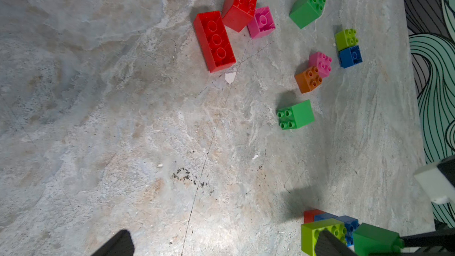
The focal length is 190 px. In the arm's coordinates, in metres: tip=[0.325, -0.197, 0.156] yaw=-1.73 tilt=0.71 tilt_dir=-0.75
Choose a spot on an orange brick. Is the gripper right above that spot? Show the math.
Orange brick: pixel (309, 80)
Where the gripper would land: (170, 185)
Gap right in the image ≈ 0.219 m
Gap up in the image ≈ 0.142 m
Image right, in the arm's axes = (cos(yaw), sin(yaw)) = (cos(-1.73), sin(-1.73)) = (-0.159, -0.987)
Image up, in the arm's axes = (-sin(yaw), cos(yaw)) = (0.987, -0.159)
Move = gap right × image right + gap up × image up = 0.219 × (-0.159, -0.987) + 0.142 × (0.987, -0.159) = (0.105, -0.239) m
Target = tip + move = (0.325, -0.197) + (0.105, -0.239) = (0.430, -0.436) m
Distance to move = √(0.105² + (-0.239)²) = 0.261 m
Lined up (within 0.02 m)? 0.261 ≥ 0.02, so no
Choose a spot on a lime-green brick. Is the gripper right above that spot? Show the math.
Lime-green brick: pixel (346, 37)
Where the gripper would land: (170, 185)
Gap right in the image ≈ 0.324 m
Gap up in the image ≈ 0.236 m
Image right, in the arm's axes = (cos(yaw), sin(yaw)) = (cos(-1.73), sin(-1.73)) = (-0.159, -0.987)
Image up, in the arm's axes = (-sin(yaw), cos(yaw)) = (0.987, -0.159)
Move = gap right × image right + gap up × image up = 0.324 × (-0.159, -0.987) + 0.236 × (0.987, -0.159) = (0.181, -0.357) m
Target = tip + move = (0.325, -0.197) + (0.181, -0.357) = (0.506, -0.554) m
Distance to move = √(0.181² + (-0.357)²) = 0.400 m
Lined up (within 0.02 m)? 0.400 ≥ 0.02, so no
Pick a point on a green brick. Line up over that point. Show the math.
Green brick: pixel (307, 9)
Where the gripper would land: (170, 185)
Gap right in the image ≈ 0.206 m
Gap up in the image ≈ 0.247 m
Image right, in the arm's axes = (cos(yaw), sin(yaw)) = (cos(-1.73), sin(-1.73)) = (-0.159, -0.987)
Image up, in the arm's axes = (-sin(yaw), cos(yaw)) = (0.987, -0.159)
Move = gap right × image right + gap up × image up = 0.206 × (-0.159, -0.987) + 0.247 × (0.987, -0.159) = (0.211, -0.243) m
Target = tip + move = (0.325, -0.197) + (0.211, -0.243) = (0.536, -0.440) m
Distance to move = √(0.211² + (-0.243)²) = 0.322 m
Lined up to begin with (within 0.02 m)? 0.322 ≥ 0.02, so no
